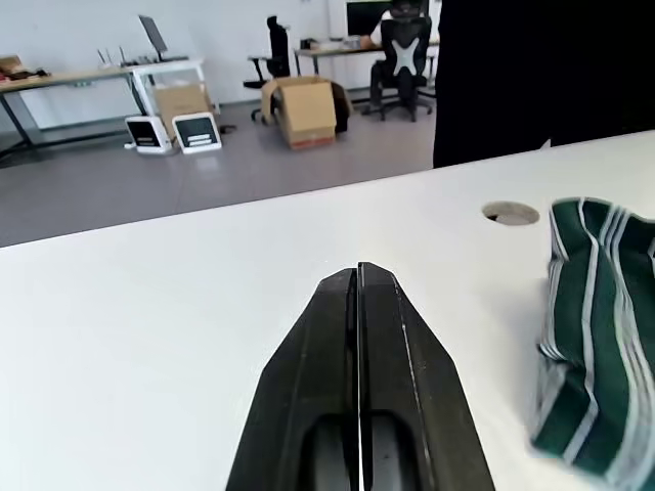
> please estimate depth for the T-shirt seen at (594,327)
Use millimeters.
approx. 164 mm
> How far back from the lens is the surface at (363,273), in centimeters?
approx. 8.4 cm
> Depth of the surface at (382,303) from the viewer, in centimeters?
approx. 7.2 cm
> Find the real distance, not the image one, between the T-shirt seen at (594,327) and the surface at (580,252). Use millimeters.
approx. 48 mm
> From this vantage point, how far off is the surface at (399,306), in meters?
approx. 0.071 m
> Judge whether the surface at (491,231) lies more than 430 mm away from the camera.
no
